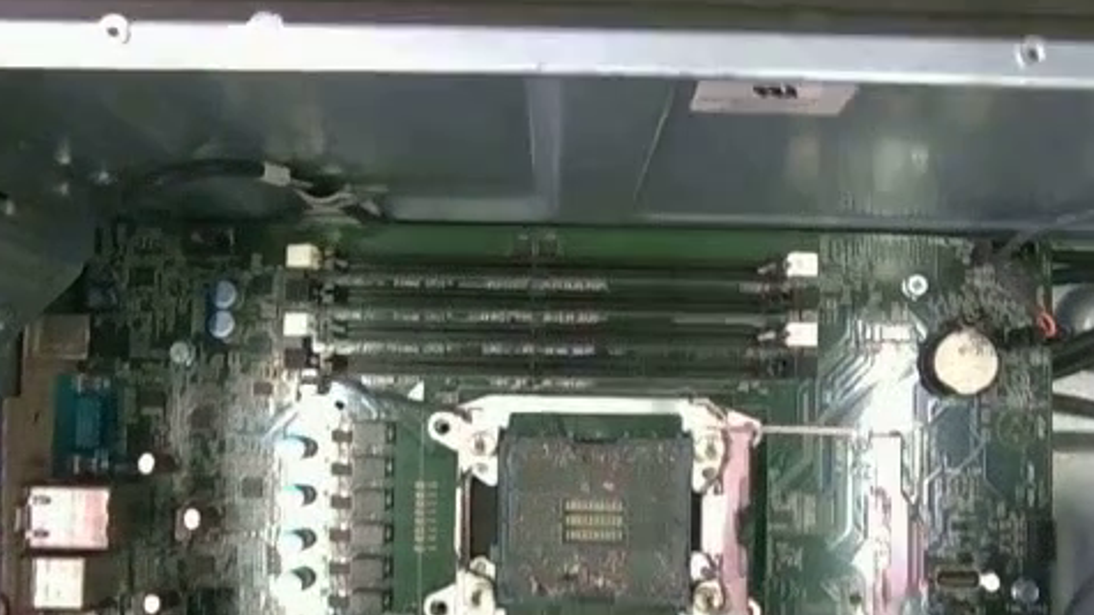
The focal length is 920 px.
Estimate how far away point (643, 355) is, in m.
0.28
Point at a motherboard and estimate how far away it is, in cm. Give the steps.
Position in the image: (353, 445)
Edge pixels: (28, 529), (1046, 529)
Span in the image = 1046 − 28 = 1018 px
Real span ≈ 30.2 cm
Depth = focal length × real span / span in the image = 920 × 30.2 / 1018 = 27.3 cm
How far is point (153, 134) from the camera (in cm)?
20.8
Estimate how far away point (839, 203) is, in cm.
25.7
